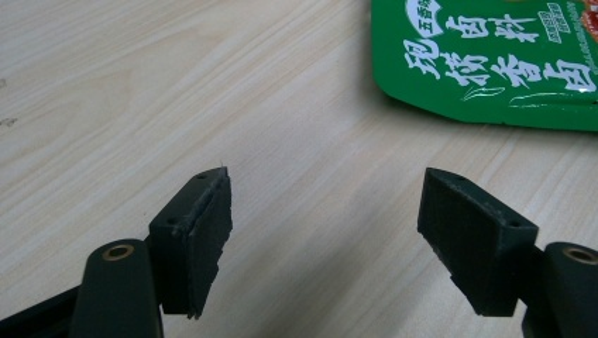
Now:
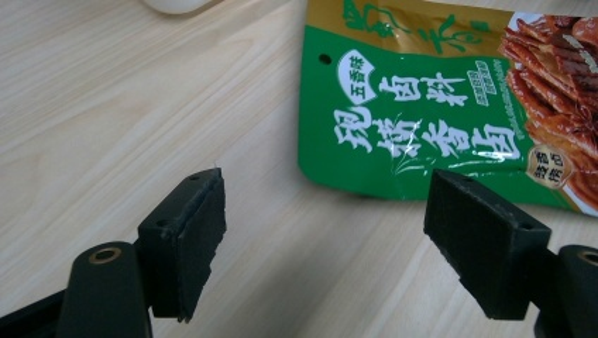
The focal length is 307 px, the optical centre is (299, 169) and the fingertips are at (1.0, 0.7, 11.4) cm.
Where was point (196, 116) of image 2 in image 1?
[269, 44]
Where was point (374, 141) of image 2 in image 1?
[442, 70]
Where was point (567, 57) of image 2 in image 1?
out of view
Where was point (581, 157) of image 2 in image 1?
out of view
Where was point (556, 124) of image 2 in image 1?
out of view
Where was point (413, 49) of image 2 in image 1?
out of view
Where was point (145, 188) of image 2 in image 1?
[224, 102]
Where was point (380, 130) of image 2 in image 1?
[447, 62]
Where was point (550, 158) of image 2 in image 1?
out of view
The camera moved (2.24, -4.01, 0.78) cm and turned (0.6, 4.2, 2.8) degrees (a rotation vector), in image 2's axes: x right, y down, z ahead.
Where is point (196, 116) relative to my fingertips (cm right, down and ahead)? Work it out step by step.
In image 1: (269, 44)
Lens distortion: small
With the camera's turn undone = (269, 44) rotated by (-0.6, -4.2, -2.8) degrees = (240, 49)
Parallax in y = 49 - 116 = -67 px
Pixels from centre = 49 - 169 = -120 px
Depth = (focal length · move down - pixels from centre · move ahead) / parallax = (307 · (-4.01) - (-120) · 0.78) / (-67) = (-1231.07 - (-93.6)) / (-67) = -1137.47 / (-67) = 17.0 cm
Right of the camera = (x - centre x) · depth / focal length = (196 - 299) · 17.0 / 307 = -5.7 cm
Down from the camera = (y - centre y) · depth / focal length = (116 - 169) · 17.0 / 307 = -2.9 cm
From the fingertips = (right, down, depth) - fingertips = (-5.7, -2.9, 17.0) - (1.0, 0.7, 11.4) = (-6.7, -3.6, 5.6) cm
Is that point where the fingertips would close? no
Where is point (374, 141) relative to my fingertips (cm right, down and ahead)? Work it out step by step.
In image 1: (442, 70)
Lens distortion: small
With the camera's turn undone = (442, 70) rotated by (-0.6, -4.2, -2.8) degrees = (410, 70)
Parallax in y = 70 - 141 = -71 px
Pixels from centre = 70 - 169 = -99 px
Depth = (focal length · move down - pixels from centre · move ahead) / parallax = (307 · (-4.01) - (-99) · 0.78) / (-71) = (-1231.07 - (-77.22)) / (-71) = -1153.85 / (-71) = 16.3 cm
Right of the camera = (x - centre x) · depth / focal length = (374 - 299) · 16.3 / 307 = 4.0 cm
Down from the camera = (y - centre y) · depth / focal length = (141 - 169) · 16.3 / 307 = -1.5 cm
From the fingertips = (right, down, depth) - fingertips = (4.0, -1.5, 16.3) - (1.0, 0.7, 11.4) = (3.0, -2.2, 4.9) cm
Is that point where the fingertips would close? no
